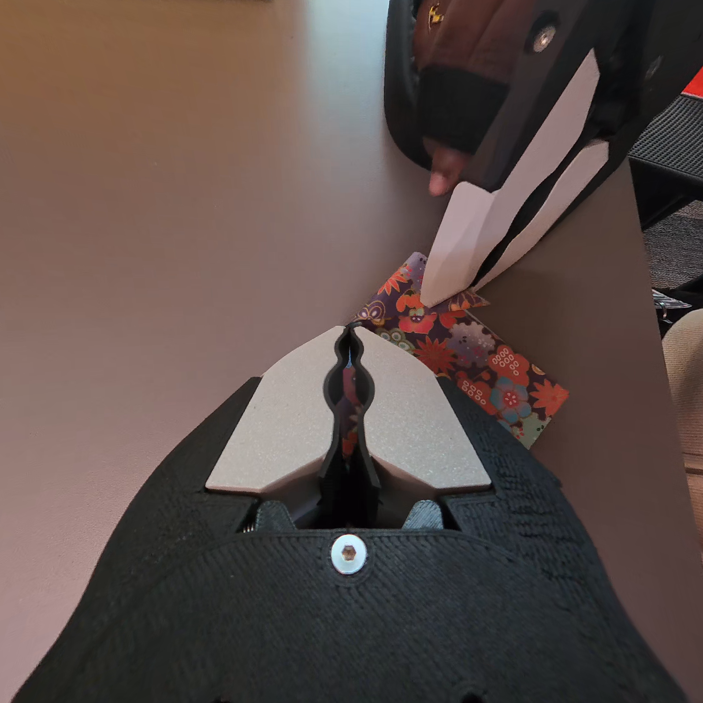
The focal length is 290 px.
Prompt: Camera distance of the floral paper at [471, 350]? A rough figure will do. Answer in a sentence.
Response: The floral paper at [471, 350] is at a depth of 15 cm.

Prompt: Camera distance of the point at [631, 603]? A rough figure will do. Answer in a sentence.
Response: The point at [631, 603] is at a depth of 12 cm.

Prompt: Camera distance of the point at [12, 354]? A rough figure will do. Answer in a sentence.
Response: The point at [12, 354] is at a depth of 13 cm.

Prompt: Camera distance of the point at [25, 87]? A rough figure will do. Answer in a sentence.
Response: The point at [25, 87] is at a depth of 17 cm.

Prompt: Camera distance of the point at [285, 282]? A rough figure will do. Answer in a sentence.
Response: The point at [285, 282] is at a depth of 15 cm.

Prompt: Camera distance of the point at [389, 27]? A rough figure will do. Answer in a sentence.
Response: The point at [389, 27] is at a depth of 19 cm.

